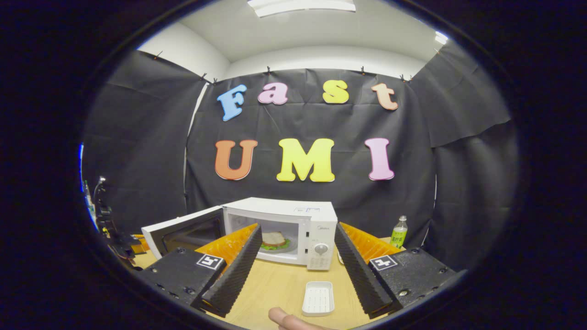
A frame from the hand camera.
Operator: How far is point (401, 164) from me, looking through this camera, in centimetres? Return JSON.
Robot: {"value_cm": 76.1}
Operator: What distance separates point (240, 67) from the camera, in centimetres? Return JSON.
Robot: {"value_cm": 152.6}
Operator: If I'm looking through this camera, how far away is point (297, 191), in centimetres? Return JSON.
Robot: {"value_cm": 87.8}
Operator: What is the depth value of point (308, 220), in centimetres? Return JSON.
Robot: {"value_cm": 43.3}
Operator: How far apart are point (207, 189) and point (308, 220) in real space, point to point, in centimetres? Return JSON.
Robot: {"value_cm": 84.0}
Operator: Compare the depth of point (207, 189) and point (282, 266); which is closer to the camera? Return JSON.
Robot: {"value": "point (282, 266)"}
Operator: Estimate depth: point (301, 230). Use centimetres. Return JSON.
Robot: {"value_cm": 43.4}
